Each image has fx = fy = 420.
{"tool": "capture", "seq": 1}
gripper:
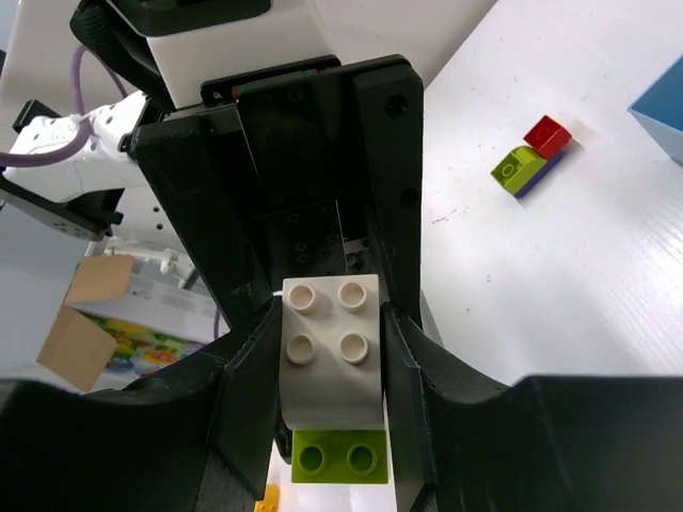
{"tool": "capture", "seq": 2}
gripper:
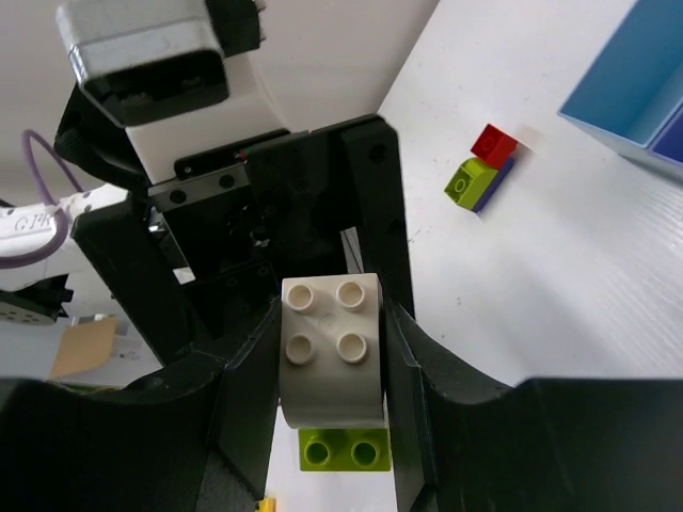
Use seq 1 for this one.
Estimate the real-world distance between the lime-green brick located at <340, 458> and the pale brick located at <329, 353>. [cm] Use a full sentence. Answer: Between the lime-green brick located at <340, 458> and the pale brick located at <329, 353>, the distance is 3.6 cm.
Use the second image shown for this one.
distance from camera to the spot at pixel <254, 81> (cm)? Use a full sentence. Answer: The camera is separated from the spot at pixel <254, 81> by 15.2 cm.
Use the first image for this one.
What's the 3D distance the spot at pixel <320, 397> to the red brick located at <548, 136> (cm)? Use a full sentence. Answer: Measured point to point, the spot at pixel <320, 397> and the red brick located at <548, 136> are 38.8 cm apart.
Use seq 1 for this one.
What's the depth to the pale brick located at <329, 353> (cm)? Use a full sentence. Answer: The image puts the pale brick located at <329, 353> at a depth of 12.7 cm.
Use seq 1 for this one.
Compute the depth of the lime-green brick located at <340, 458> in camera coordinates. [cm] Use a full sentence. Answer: Relative to the camera, the lime-green brick located at <340, 458> sits at a depth of 13.4 cm.
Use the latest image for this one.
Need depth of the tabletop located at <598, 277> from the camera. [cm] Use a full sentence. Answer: Relative to the camera, the tabletop located at <598, 277> sits at a depth of 30.7 cm.
